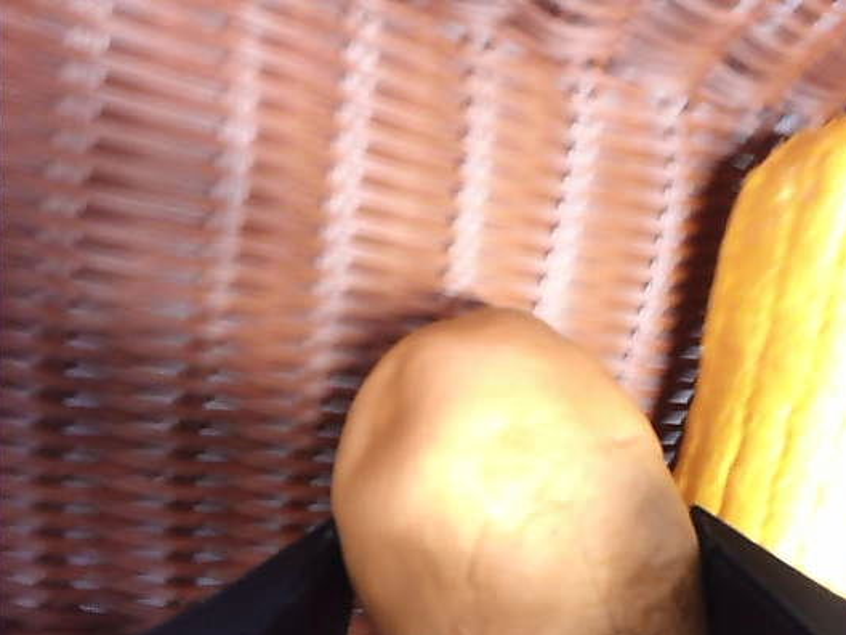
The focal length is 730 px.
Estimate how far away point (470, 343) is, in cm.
11.0
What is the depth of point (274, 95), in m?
0.135
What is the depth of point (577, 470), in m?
0.101
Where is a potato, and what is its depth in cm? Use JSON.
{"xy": [521, 549], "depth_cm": 9.6}
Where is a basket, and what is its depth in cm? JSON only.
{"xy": [250, 188], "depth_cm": 13.7}
